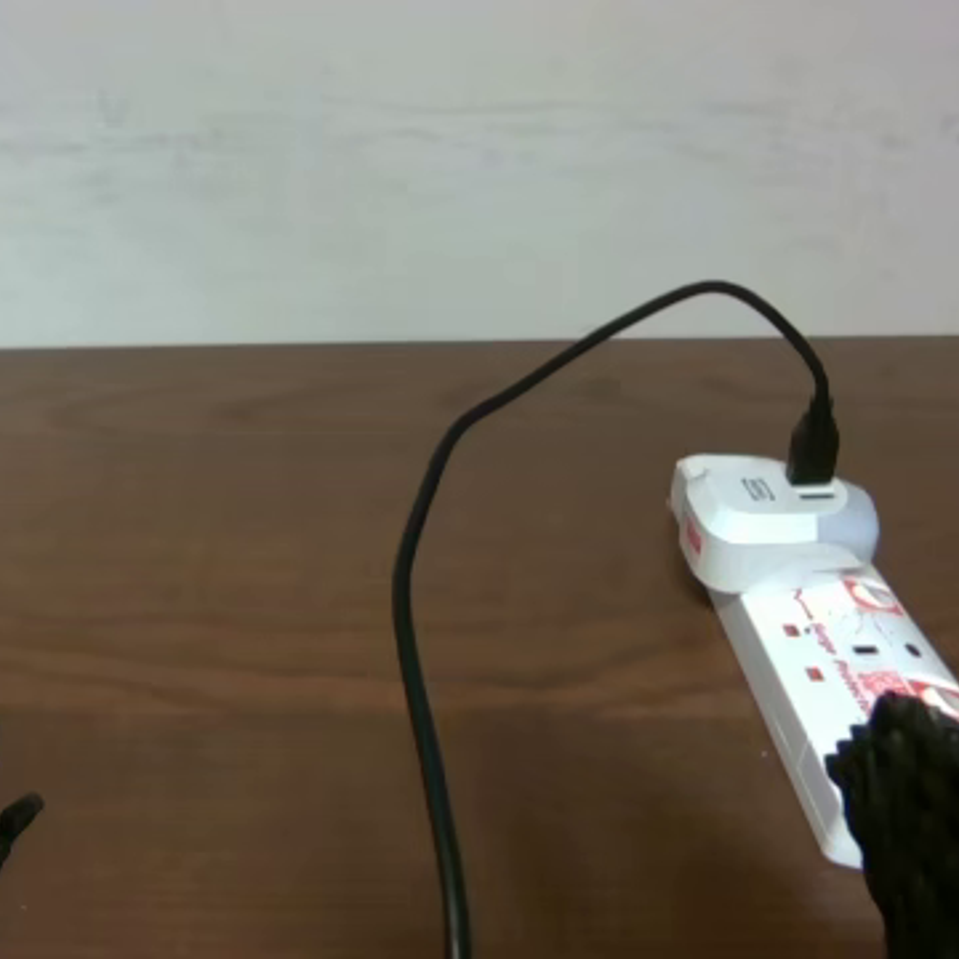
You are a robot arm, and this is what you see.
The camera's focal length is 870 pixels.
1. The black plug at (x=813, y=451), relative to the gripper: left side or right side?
Right.
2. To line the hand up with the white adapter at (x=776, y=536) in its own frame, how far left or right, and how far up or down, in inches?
Right by 5.6 in, then down by 3.4 in.
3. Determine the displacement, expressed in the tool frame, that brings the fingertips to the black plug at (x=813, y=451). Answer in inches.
Right by 6.3 in, then down by 2.3 in, then forward by 9.3 in.
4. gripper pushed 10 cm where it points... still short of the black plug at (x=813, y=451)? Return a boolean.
True
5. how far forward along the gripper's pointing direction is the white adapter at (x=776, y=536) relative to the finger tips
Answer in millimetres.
218 mm.
